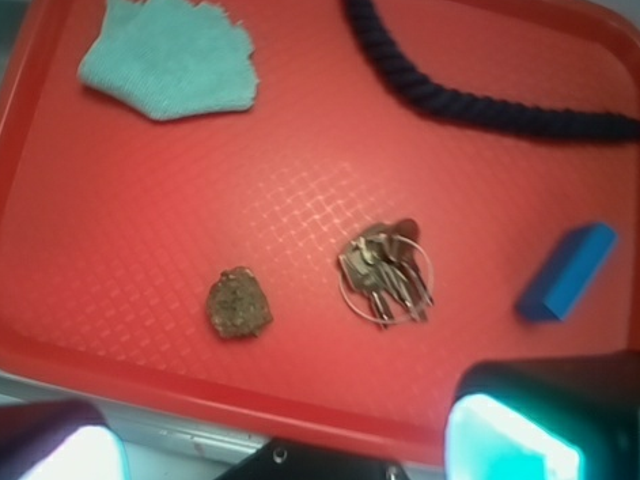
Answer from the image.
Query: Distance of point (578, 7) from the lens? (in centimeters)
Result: 30.5
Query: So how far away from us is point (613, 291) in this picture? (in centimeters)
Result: 27.4
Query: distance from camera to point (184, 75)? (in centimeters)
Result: 26.2
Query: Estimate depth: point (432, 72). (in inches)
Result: 11.5
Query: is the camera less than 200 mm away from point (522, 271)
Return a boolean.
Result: False
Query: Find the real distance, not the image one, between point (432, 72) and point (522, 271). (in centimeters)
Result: 13.5
